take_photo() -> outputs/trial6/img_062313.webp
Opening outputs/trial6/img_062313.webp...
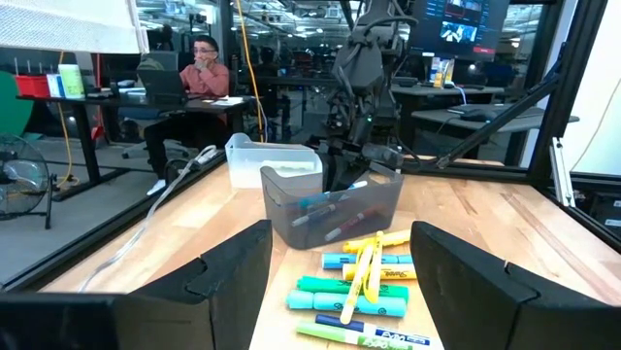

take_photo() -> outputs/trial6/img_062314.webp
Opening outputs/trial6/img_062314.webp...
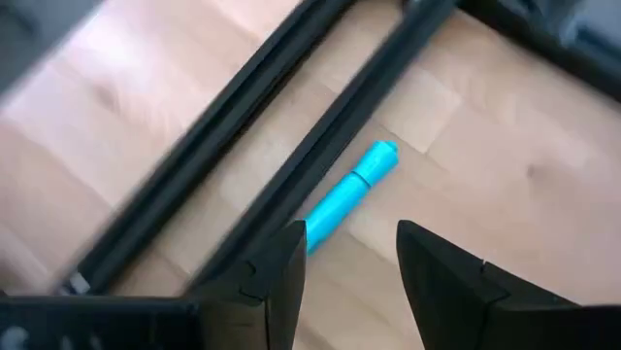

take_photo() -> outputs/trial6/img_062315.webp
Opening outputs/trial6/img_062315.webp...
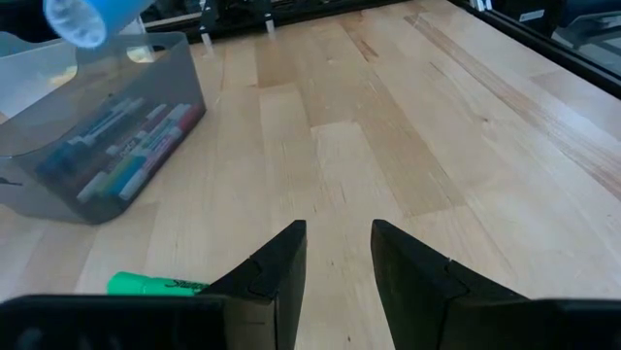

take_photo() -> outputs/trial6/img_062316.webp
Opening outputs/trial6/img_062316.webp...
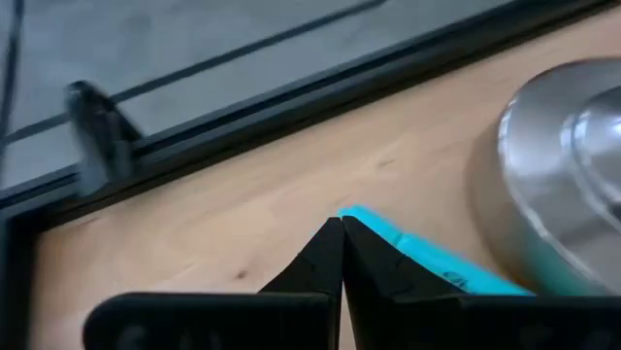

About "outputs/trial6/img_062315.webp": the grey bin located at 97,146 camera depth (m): 0.23
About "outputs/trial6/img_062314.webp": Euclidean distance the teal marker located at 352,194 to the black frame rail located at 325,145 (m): 0.03
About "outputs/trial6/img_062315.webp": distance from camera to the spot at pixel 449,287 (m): 0.06
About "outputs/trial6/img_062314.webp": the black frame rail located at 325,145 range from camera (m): 0.18
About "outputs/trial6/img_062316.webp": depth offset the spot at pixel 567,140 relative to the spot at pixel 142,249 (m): -0.04
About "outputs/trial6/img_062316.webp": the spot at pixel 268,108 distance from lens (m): 0.18
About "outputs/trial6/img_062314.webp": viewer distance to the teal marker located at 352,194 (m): 0.17
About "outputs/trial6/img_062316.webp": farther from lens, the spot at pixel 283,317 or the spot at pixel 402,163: spot at pixel 402,163
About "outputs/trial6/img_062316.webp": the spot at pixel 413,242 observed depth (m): 0.12
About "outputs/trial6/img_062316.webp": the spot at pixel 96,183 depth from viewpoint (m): 0.15
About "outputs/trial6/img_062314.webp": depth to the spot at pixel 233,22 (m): 0.21
